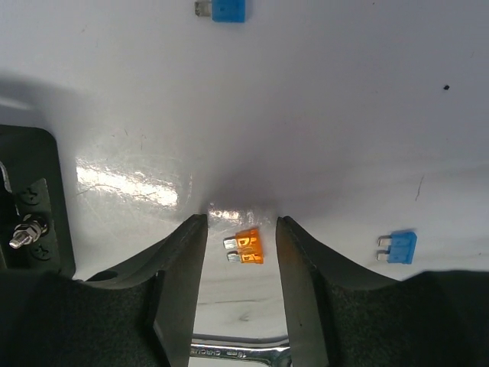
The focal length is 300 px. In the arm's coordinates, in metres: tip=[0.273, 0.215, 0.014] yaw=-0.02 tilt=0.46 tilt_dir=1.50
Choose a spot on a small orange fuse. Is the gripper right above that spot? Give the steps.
Small orange fuse: pixel (245, 244)
Spot straight below the gripper: (235, 220)
Offset right in the picture ≈ 0.005 m
Offset up in the picture ≈ -0.014 m
Picture right, in the arm's axes = (cos(yaw), sin(yaw)) = (cos(-0.02), sin(-0.02)) = (1.000, -0.020)
Picture up, in the arm's axes = (-sin(yaw), cos(yaw)) = (0.020, 1.000)
Move = offset right × picture right + offset up × picture up = 0.005 × (1.000, -0.020) + (-0.014) × (0.020, 1.000) = (0.005, -0.014) m
New position = tip + move = (0.273, 0.215) + (0.005, -0.014) = (0.278, 0.201) m
Length of the move = √(0.005² + (-0.014)²) = 0.015 m
Lined up (within 0.02 m)? 0.015 < 0.02, so yes
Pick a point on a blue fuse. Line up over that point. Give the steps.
Blue fuse: pixel (216, 11)
Spot straight below the gripper: (235, 220)
Offset right in the picture ≈ -0.005 m
Offset up in the picture ≈ 0.091 m
Picture right, in the arm's axes = (cos(yaw), sin(yaw)) = (cos(-0.02), sin(-0.02)) = (1.000, -0.020)
Picture up, in the arm's axes = (-sin(yaw), cos(yaw)) = (0.020, 1.000)
Move = offset right × picture right + offset up × picture up = -0.005 × (1.000, -0.020) + 0.091 × (0.020, 1.000) = (-0.003, 0.091) m
New position = tip + move = (0.273, 0.215) + (-0.003, 0.091) = (0.270, 0.306) m
Length of the move = √((-0.003)² + 0.091²) = 0.091 m
Lined up to begin with (within 0.02 m)? 0.091 ≥ 0.02, so no
